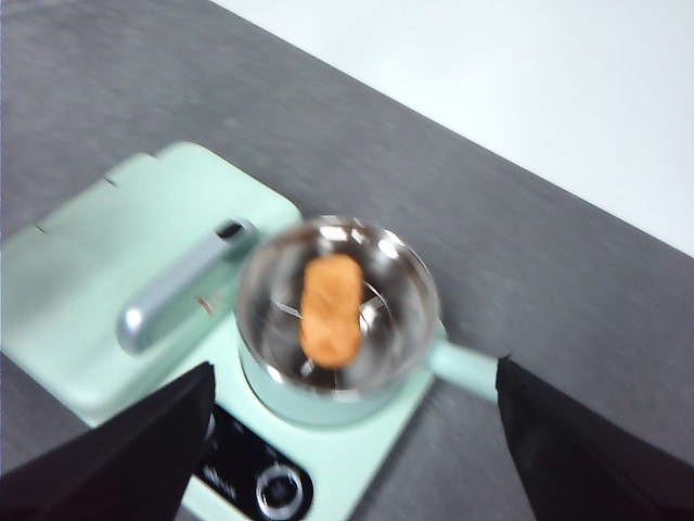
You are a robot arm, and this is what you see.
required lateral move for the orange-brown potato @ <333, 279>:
left
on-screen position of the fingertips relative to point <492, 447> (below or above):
above
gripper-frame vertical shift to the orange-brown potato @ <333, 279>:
down 0.08 meters
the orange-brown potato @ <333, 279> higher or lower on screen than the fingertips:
higher
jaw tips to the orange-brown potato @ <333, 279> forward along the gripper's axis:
0.24 meters
